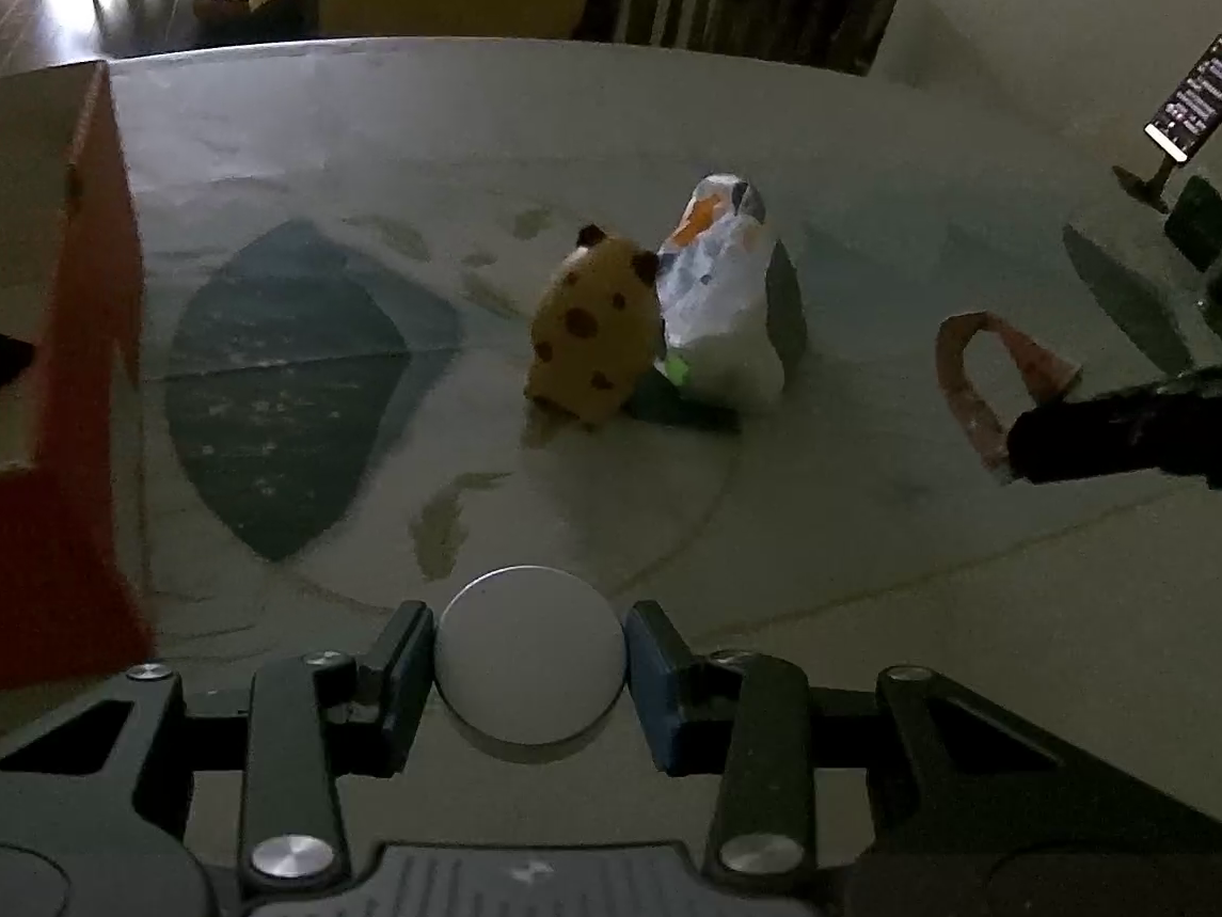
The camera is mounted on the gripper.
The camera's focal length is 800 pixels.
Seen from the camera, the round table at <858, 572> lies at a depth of 29.0 cm.
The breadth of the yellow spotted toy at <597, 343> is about 5.0 cm.
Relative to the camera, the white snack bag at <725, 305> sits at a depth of 29.4 cm.
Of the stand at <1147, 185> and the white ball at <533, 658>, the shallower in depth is the white ball.
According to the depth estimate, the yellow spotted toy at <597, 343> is 28.2 cm from the camera.
